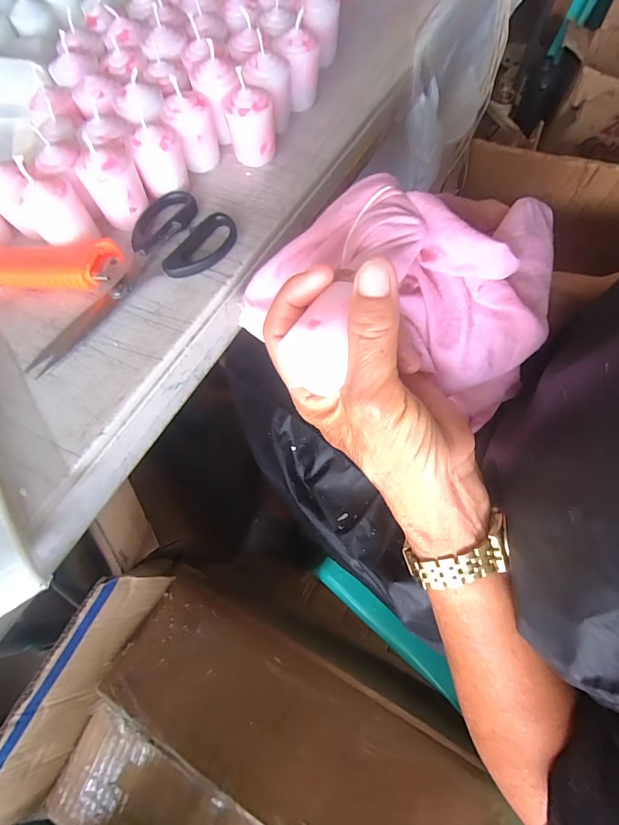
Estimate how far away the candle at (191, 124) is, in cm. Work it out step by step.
Opposite edges: (169, 75), (215, 167)
Actual size parallel to the image plane ≈ 8.0 cm
Size in the image = √((215 − 169)² + (167 − 75)²) = 103 px
Focal length ≈ 380 px
Distance = focal length × actual size ÷ size in the image = 380 × 8.0 ÷ 103 = 29.5 cm
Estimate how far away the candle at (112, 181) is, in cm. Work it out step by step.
Opposite edges: (82, 132), (139, 216)
Actual size parallel to the image plane ≈ 7.3 cm
Size in the image = √((139 − 82)² + (216 − 132)²) = 102 px
Distance = focal length × actual size ÷ size in the image = 380 × 7.3 ÷ 102 = 27.2 cm
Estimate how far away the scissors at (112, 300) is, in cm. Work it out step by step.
Opposite edges: (25, 370), (237, 235)
Actual size parallel to the image plane ≈ 18.1 cm
Size in the image = √((237 − 25)² + (370 − 235)²) = 251 px
Distance = focal length × actual size ÷ size in the image = 380 × 18.1 ÷ 251 = 27.4 cm
